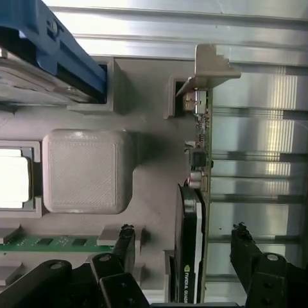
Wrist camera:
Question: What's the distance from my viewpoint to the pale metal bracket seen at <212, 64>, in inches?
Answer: Estimated at 3.9 inches.

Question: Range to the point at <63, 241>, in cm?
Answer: Looks like 22.3 centimeters.

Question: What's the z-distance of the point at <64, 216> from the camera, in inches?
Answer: It's about 9.1 inches away.

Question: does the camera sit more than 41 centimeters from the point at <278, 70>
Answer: no

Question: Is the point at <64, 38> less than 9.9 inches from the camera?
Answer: yes

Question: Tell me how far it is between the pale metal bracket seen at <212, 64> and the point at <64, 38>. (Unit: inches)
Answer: Roughly 2.5 inches.

